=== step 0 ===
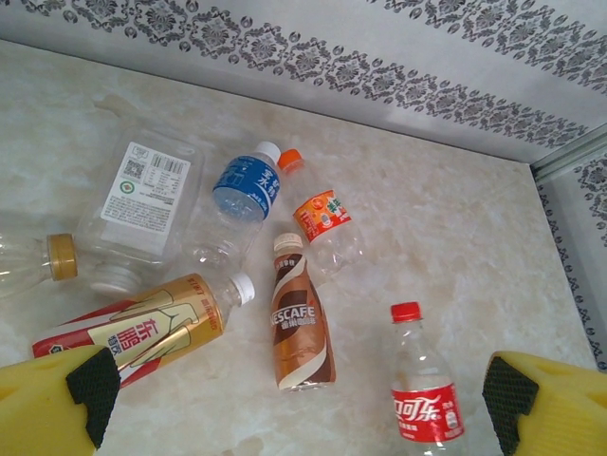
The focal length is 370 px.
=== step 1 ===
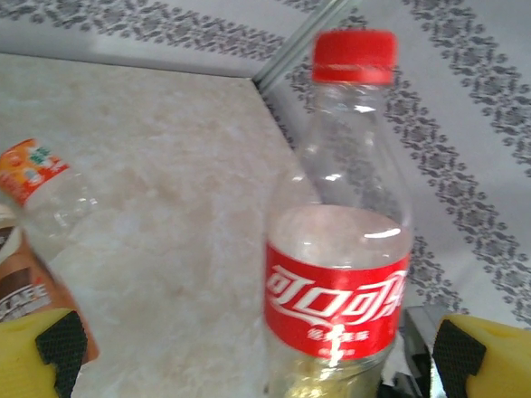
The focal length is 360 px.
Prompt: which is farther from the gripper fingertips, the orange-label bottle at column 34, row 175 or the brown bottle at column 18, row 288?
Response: The orange-label bottle.

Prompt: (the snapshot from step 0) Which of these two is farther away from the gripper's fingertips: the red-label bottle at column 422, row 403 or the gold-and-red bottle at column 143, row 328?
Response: The red-label bottle.

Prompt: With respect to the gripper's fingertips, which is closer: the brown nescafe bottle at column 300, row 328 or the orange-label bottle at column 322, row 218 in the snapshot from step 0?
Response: The brown nescafe bottle.

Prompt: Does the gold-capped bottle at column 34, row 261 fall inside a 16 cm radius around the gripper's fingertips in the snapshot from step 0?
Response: No.

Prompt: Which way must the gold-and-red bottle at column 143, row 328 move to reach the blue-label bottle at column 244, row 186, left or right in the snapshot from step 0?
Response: Right.

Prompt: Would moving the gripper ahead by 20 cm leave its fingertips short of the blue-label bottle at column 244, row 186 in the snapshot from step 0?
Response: Yes.

